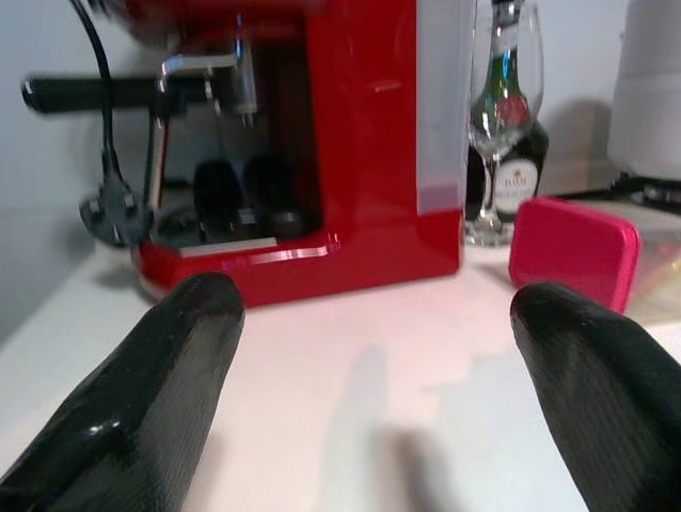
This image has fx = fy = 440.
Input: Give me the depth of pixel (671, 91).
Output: ~375 millimetres.
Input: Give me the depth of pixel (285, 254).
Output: ~293 millimetres.
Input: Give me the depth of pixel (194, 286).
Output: ~89 millimetres.
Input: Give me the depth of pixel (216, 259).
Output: ~285 millimetres.
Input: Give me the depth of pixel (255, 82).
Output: ~321 millimetres.
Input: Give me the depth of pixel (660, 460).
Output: ~57 millimetres.
